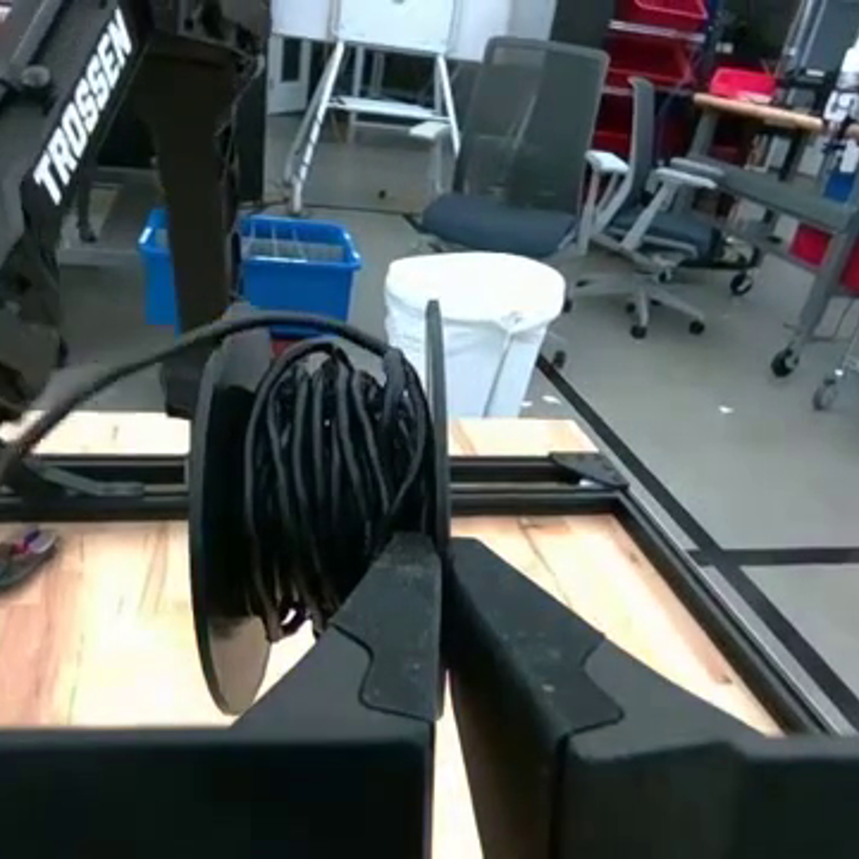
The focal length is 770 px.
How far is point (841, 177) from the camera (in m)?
3.199
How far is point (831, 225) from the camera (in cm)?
312.6
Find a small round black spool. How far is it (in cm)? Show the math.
Position in the image: (230, 628)
Opposite edges: (226, 712), (229, 337)
Apparent span = √((229 − 226)² + (712 − 337)²) = 375 px
Real span ≈ 5.8 cm
Depth = focal length × real span / apparent span = 770 × 5.8 / 375 = 11.9 cm
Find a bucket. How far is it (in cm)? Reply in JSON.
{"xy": [499, 289], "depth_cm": 181.4}
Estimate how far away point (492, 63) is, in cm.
295.9
